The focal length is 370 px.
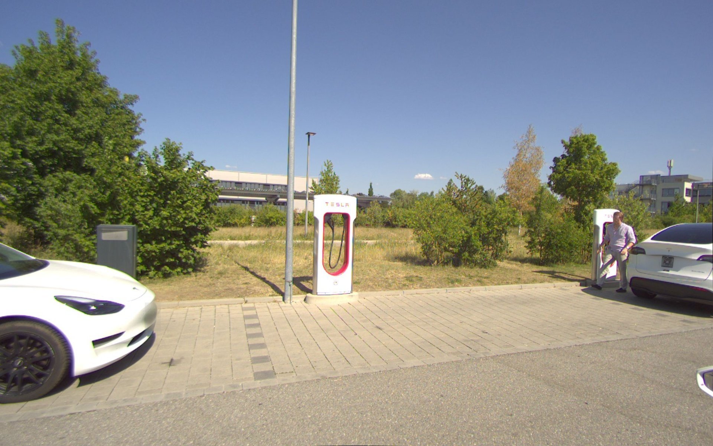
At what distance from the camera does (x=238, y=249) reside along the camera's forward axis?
12.4 m

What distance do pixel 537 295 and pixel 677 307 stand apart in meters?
2.44

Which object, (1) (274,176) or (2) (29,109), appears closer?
(2) (29,109)

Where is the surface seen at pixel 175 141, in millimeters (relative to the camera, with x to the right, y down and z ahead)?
(-4013, -1753, 7965)

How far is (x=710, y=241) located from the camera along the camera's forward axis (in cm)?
645

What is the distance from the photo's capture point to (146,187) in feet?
24.0

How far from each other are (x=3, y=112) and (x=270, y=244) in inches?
288

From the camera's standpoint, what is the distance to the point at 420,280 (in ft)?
25.9

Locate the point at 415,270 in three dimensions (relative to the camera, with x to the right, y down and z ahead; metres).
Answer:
(1.36, 1.04, 8.84)

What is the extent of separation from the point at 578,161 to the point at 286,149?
1623 centimetres

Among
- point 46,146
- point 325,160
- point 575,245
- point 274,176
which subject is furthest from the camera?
point 274,176

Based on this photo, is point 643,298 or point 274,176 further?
point 274,176

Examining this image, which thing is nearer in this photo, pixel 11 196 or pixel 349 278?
pixel 349 278

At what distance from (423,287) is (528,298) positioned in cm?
207

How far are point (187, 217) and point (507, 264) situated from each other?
8.48 metres

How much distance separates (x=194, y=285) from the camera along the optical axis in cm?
665

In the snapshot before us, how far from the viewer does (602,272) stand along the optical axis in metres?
8.54

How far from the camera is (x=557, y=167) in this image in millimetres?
17482

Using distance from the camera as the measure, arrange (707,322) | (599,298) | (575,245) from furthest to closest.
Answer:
(575,245) > (599,298) > (707,322)

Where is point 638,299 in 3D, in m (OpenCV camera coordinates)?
(5.72, 1.44, 7.48)

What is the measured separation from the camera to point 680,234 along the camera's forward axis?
22.1ft

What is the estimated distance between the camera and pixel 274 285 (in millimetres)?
6892

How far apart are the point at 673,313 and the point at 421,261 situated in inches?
212
